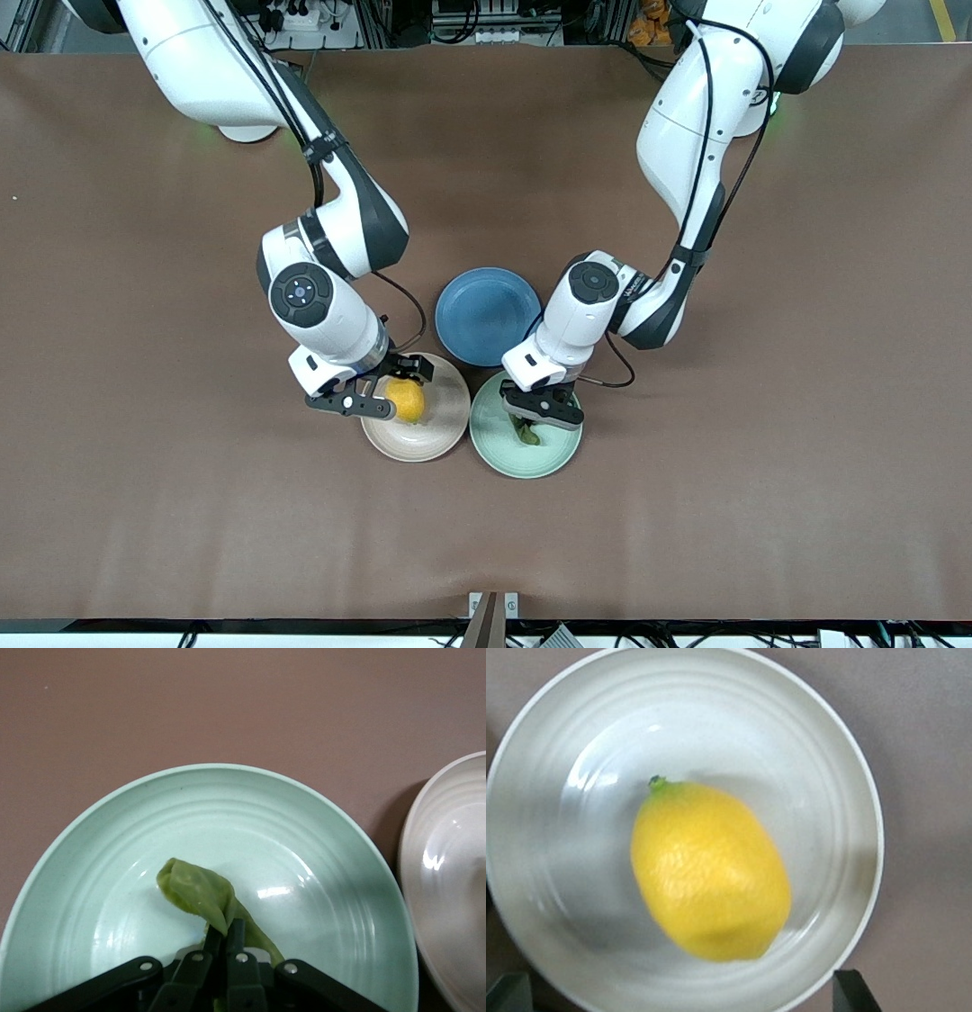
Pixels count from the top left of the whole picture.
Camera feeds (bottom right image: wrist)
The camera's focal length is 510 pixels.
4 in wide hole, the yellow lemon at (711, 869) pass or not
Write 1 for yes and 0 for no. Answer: 1
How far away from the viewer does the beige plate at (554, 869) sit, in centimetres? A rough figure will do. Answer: 28 cm
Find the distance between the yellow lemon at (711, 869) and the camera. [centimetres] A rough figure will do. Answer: 21 cm
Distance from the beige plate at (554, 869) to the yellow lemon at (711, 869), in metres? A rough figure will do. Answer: 0.11 m
